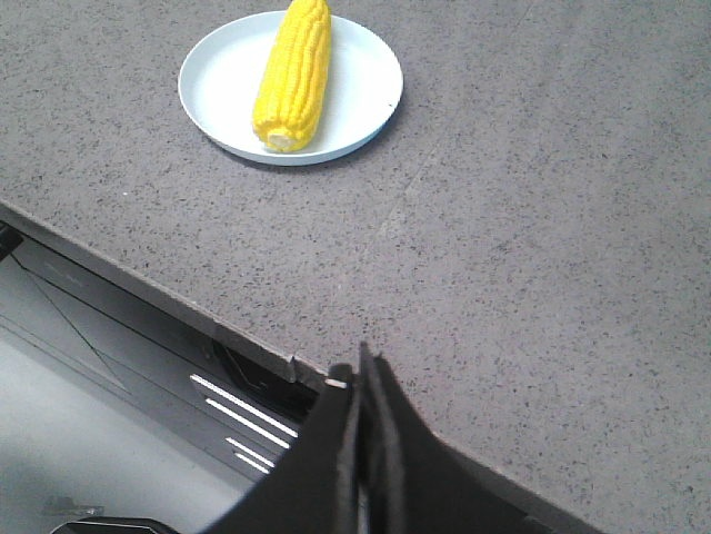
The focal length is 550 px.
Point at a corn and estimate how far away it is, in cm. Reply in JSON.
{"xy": [290, 100], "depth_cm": 40.2}
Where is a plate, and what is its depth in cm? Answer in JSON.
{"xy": [223, 69], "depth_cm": 48.1}
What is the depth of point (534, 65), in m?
0.507
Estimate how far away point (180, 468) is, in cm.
107.2
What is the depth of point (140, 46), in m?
0.504
